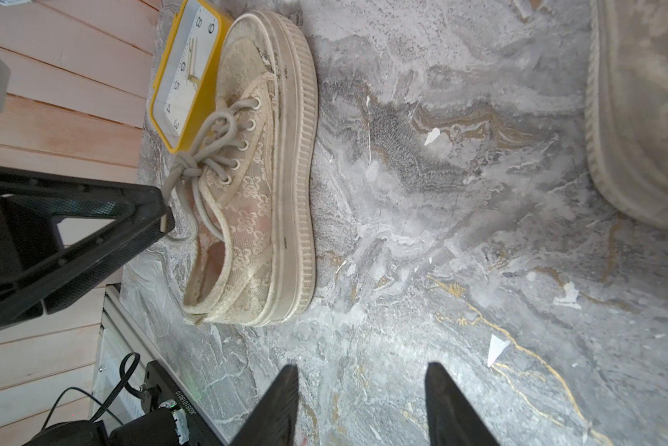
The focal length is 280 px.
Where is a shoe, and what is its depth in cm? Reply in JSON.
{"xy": [253, 275], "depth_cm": 19.9}
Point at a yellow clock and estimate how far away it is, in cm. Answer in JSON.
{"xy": [183, 97], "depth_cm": 31.5}
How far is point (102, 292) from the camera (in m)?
0.513
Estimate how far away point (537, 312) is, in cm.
15.9
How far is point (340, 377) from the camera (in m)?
0.230
